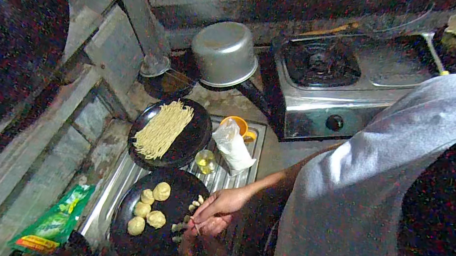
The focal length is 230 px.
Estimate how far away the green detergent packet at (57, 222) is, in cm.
58.7
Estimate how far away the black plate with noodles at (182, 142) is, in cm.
74.1
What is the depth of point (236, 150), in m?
0.62
